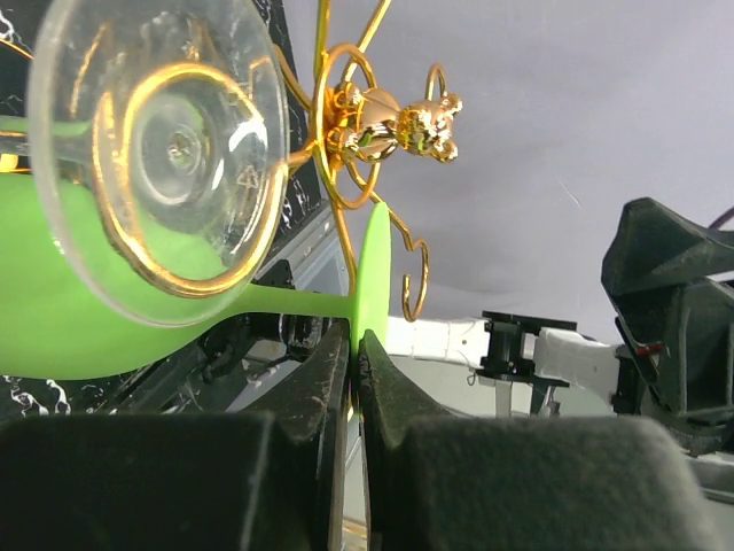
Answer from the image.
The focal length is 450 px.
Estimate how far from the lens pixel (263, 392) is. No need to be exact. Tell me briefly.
Close to 67 cm.
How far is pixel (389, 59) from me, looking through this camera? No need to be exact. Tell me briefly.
It's about 64 cm away.
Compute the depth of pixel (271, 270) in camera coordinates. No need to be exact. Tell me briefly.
About 65 cm.
